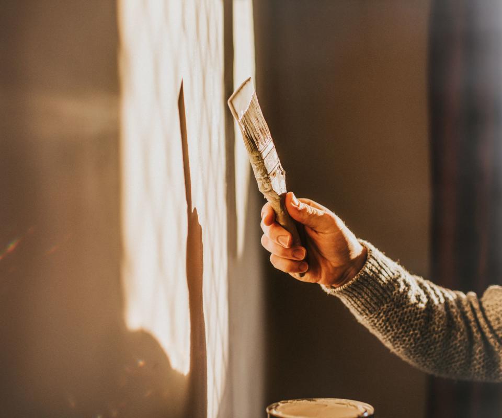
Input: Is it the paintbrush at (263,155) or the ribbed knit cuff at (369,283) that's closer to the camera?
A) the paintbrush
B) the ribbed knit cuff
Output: A)
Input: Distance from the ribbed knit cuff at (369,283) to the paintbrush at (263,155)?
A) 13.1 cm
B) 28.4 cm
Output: B)
